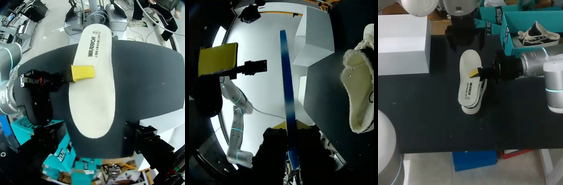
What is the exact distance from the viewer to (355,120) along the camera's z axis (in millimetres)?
121

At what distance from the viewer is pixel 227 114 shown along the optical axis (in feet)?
4.731

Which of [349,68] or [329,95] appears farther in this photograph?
[329,95]

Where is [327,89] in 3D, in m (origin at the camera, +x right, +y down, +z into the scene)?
(0.212, -0.013, 0.329)

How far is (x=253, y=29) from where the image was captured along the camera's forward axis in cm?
131.7

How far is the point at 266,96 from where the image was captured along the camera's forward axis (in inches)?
60.64

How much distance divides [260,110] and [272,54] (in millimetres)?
1120

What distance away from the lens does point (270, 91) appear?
152.4 cm

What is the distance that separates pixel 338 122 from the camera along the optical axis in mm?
231

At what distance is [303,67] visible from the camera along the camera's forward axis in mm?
1426

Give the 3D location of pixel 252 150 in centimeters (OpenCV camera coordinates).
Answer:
(-82.1, 151.1, 164.1)

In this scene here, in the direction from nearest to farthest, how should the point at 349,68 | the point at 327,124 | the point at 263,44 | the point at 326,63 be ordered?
the point at 349,68 < the point at 327,124 < the point at 326,63 < the point at 263,44

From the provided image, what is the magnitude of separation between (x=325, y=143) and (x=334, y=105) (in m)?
1.558

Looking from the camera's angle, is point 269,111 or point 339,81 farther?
point 269,111

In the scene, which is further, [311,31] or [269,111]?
[269,111]

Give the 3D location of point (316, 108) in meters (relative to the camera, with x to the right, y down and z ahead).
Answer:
(0.202, 0.092, 0.433)

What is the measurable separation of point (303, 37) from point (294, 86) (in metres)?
1.011

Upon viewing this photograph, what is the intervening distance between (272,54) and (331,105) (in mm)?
1410

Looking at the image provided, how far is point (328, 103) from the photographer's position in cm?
31.7

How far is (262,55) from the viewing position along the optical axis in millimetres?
1418

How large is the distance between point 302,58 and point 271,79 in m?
1.094

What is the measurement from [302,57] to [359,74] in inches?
14.84

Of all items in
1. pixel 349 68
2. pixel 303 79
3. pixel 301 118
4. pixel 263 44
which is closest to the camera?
pixel 349 68
